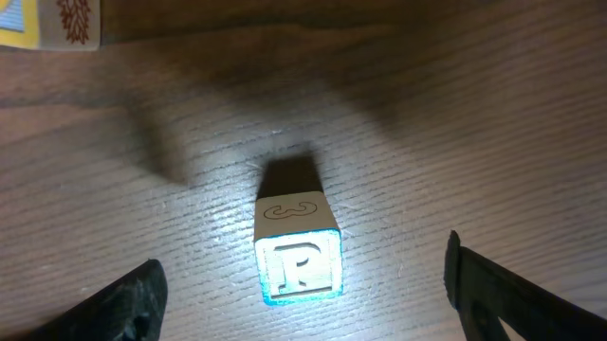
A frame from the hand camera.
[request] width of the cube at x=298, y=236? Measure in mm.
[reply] 30 mm
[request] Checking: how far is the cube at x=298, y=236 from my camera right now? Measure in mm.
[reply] 105 mm
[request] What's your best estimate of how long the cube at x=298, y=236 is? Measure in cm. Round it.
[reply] 4 cm
